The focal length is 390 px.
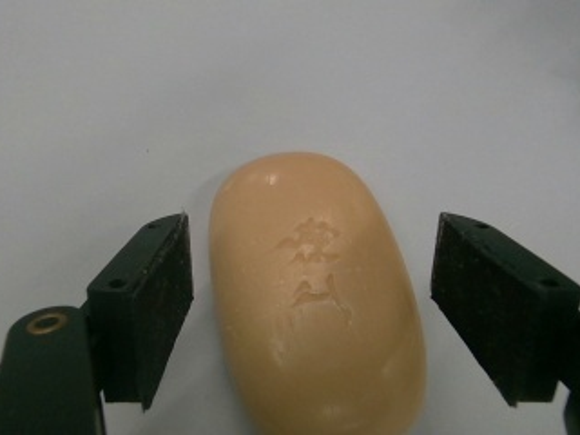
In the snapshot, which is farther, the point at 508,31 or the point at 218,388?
the point at 508,31

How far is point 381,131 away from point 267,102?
0.049 m

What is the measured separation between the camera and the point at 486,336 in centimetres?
8.1

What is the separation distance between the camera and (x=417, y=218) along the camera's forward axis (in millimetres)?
148

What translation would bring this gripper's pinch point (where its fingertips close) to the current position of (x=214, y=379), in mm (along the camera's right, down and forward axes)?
(-27, 41, 3)

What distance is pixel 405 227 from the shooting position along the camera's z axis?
14.6cm

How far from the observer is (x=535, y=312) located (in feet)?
0.223

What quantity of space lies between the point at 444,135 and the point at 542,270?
10.5cm

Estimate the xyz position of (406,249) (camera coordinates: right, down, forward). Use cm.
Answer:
(4.2, 1.1, 14.3)

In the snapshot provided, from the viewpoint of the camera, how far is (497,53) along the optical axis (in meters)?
0.192

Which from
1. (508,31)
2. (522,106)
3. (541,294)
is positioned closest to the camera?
(541,294)

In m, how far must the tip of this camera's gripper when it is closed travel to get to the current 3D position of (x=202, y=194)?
0.049

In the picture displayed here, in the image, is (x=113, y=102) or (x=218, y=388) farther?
(x=113, y=102)

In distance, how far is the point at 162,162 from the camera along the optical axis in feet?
0.483

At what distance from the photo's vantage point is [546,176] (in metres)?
0.163

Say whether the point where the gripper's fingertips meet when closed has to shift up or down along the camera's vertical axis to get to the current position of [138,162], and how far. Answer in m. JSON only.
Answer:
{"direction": "up", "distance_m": 0.028}

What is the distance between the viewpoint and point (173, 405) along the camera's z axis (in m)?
0.113

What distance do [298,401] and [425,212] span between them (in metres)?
0.086

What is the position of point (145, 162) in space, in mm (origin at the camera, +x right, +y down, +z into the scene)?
(-55, -21, 146)

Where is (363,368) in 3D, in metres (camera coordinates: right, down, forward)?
(0.018, 0.037, 0.096)

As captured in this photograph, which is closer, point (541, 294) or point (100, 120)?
point (541, 294)

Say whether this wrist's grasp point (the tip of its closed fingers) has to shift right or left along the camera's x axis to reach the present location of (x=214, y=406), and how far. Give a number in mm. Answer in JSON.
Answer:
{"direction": "left", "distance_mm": 26}

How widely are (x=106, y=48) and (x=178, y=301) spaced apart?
0.449ft

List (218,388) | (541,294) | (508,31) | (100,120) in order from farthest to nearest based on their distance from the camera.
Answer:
1. (508,31)
2. (100,120)
3. (218,388)
4. (541,294)

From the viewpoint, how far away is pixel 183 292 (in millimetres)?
89

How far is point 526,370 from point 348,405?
0.135 ft

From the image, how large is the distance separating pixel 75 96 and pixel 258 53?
80 mm
